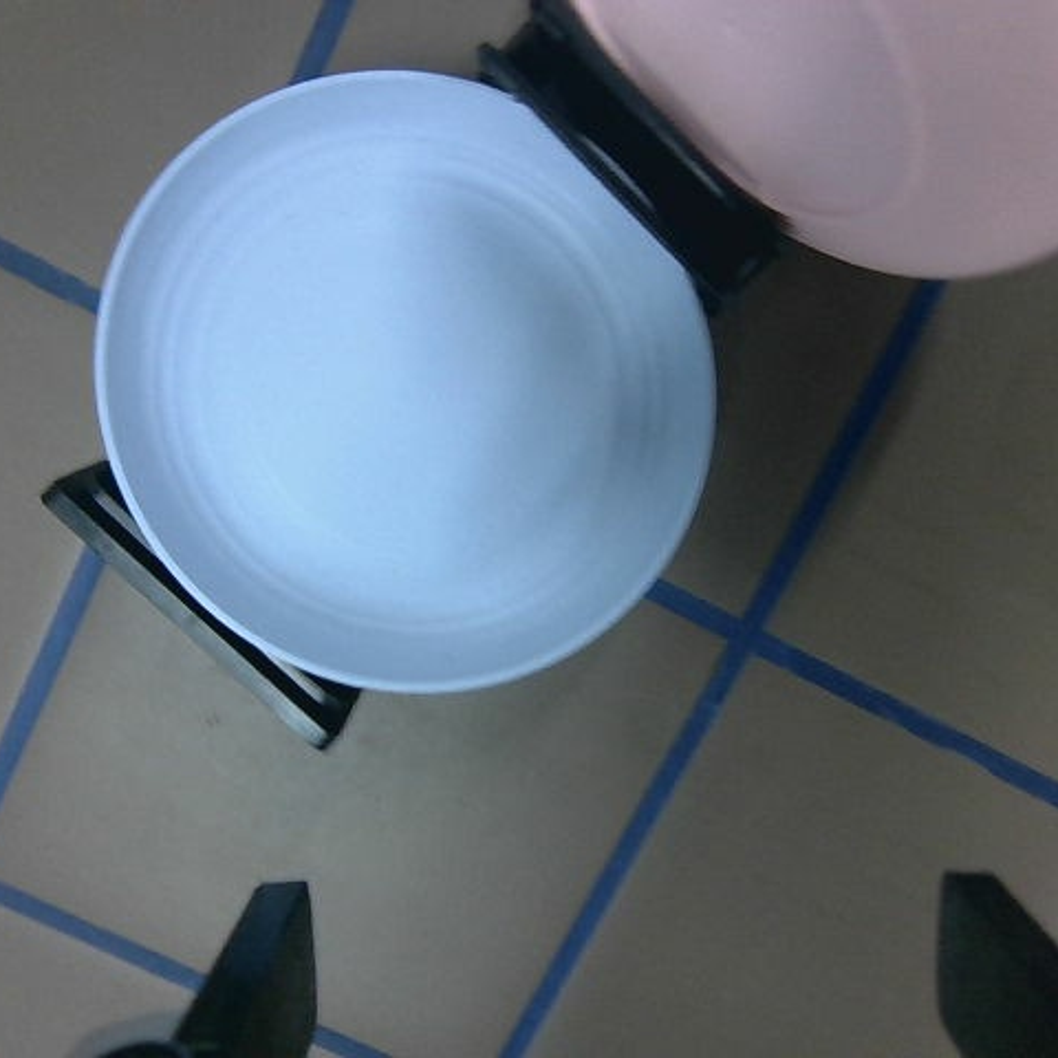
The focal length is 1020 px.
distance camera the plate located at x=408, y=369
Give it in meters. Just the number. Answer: 0.367
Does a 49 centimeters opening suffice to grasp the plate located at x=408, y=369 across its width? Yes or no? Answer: yes
